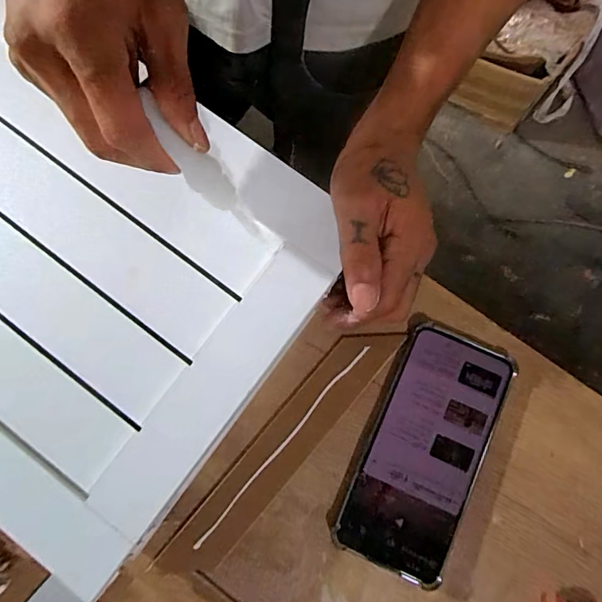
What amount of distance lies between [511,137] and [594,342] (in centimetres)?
64.4

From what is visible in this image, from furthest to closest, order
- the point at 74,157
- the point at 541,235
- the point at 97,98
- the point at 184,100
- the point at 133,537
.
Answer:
the point at 541,235 > the point at 74,157 > the point at 133,537 > the point at 184,100 > the point at 97,98

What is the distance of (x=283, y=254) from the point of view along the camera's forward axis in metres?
0.279

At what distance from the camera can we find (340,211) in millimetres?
268

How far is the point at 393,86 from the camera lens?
0.911 ft

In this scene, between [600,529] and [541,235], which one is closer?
[600,529]

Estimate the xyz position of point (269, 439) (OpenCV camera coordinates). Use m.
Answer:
(-0.022, 0.098, 0.317)

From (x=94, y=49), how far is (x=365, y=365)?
24.2cm

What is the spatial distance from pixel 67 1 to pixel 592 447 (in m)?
0.400

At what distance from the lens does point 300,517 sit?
1.024ft

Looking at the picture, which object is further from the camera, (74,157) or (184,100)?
(74,157)

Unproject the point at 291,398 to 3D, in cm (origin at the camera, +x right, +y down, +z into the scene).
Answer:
(-0.7, 7.1, 32.4)

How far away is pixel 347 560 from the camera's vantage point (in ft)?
1.009

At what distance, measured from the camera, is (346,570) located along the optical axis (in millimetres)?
307

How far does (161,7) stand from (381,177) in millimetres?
138

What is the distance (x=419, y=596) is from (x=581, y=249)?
51.02 inches

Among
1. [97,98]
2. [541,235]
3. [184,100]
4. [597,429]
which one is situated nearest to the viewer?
[97,98]

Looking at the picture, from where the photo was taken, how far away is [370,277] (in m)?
0.263

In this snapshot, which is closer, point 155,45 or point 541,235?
point 155,45

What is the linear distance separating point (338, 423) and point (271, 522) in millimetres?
83

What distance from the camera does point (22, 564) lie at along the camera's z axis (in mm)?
308

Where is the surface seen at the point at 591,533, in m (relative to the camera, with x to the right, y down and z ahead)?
(0.202, 0.162, 0.311)

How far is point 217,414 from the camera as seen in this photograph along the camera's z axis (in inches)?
10.38
